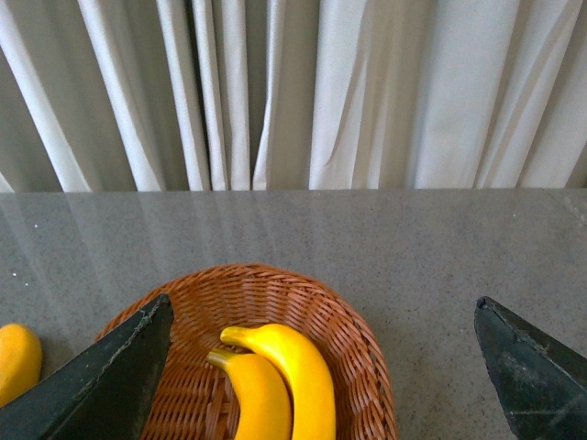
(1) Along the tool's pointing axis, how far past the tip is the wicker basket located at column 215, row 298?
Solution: Roughly 0.205 metres ahead of the tips.
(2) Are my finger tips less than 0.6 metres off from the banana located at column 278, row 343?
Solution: yes
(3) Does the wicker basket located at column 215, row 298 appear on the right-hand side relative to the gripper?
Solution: no
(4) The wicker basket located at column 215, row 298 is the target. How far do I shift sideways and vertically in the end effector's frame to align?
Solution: Shift 0.088 metres left and 0.179 metres down.
